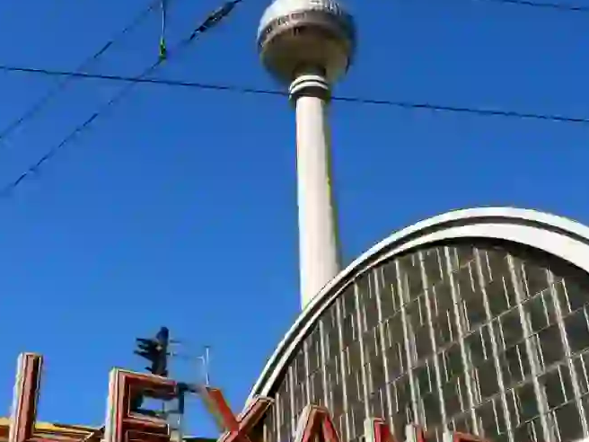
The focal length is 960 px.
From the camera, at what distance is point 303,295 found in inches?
2549

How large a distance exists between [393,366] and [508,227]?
8.91 meters

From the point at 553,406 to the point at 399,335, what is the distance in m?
10.2

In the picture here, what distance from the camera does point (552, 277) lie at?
3302 cm

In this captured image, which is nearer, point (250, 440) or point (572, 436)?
point (250, 440)

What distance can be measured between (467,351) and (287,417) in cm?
1419

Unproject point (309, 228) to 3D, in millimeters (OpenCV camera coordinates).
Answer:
(1064, 534, 67757)

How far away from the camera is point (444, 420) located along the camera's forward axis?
36526 millimetres

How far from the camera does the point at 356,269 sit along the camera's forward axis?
1782 inches

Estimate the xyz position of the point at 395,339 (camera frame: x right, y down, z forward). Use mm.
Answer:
(4315, 5032, 40956)

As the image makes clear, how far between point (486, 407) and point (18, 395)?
1912cm

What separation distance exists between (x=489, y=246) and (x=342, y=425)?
11.5 m

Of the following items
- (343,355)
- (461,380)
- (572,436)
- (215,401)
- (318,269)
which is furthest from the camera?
(318,269)

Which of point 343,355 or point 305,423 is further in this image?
point 343,355

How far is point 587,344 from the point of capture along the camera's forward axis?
30738 millimetres

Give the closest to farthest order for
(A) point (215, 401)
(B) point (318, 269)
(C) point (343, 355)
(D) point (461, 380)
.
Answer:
(A) point (215, 401) < (D) point (461, 380) < (C) point (343, 355) < (B) point (318, 269)

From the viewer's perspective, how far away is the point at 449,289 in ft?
126

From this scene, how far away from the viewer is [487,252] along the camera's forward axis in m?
36.7

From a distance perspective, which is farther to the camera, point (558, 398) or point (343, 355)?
point (343, 355)

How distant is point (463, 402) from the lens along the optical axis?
35802 mm

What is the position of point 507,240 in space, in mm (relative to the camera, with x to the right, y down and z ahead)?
(7913, 723, 35281)

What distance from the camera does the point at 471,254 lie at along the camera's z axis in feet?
124

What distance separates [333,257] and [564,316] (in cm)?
3506
